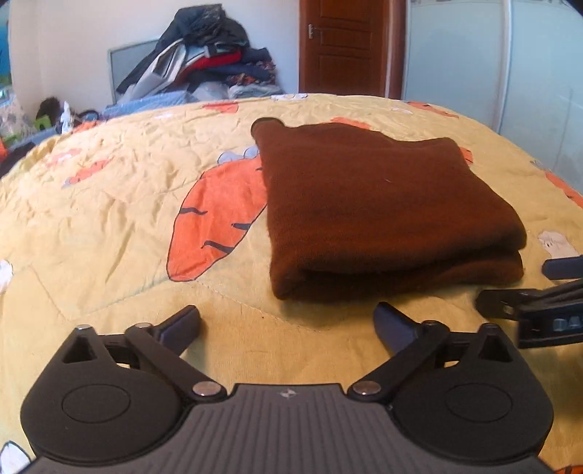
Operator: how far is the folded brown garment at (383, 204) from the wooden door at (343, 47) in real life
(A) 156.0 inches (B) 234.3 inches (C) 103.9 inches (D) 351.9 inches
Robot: C
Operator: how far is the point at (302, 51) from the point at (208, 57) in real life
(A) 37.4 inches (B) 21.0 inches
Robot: A
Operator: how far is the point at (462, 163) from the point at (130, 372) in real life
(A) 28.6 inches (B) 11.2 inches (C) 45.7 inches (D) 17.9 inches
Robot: B
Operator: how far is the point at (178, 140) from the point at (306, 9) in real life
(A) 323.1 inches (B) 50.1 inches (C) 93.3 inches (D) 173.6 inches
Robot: C
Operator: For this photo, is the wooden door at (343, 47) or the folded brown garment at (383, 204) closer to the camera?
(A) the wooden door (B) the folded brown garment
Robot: B
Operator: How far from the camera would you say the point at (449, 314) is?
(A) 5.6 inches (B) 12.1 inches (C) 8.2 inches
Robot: A
